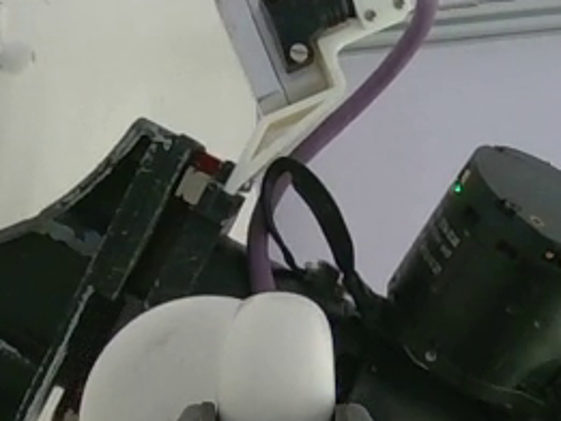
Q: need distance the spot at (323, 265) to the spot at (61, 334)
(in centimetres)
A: Around 8.6 centimetres, point to point.
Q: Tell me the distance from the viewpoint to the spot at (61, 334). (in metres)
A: 0.235 metres.
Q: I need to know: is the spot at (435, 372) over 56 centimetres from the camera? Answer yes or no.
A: no
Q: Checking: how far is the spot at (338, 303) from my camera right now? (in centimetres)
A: Close to 25.9 centimetres.
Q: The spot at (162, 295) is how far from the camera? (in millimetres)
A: 237 millimetres from the camera.
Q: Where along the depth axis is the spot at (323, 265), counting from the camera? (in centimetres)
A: It's roughly 27.1 centimetres from the lens.
